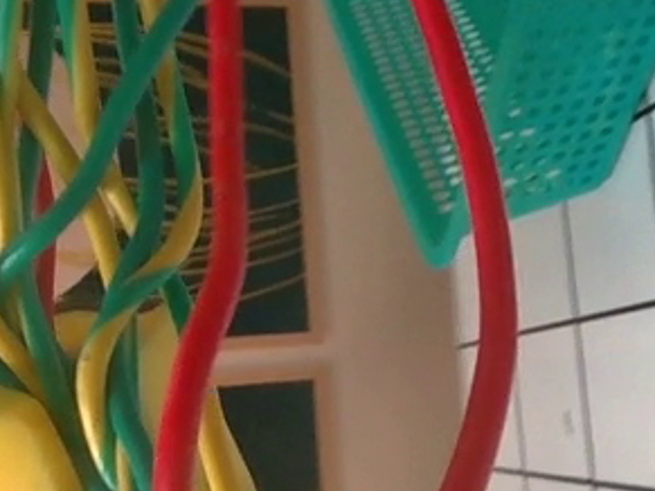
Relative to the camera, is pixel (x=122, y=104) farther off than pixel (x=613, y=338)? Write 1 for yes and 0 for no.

0

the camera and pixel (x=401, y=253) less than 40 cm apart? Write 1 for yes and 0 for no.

0

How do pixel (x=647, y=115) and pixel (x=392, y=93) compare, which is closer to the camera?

pixel (x=647, y=115)

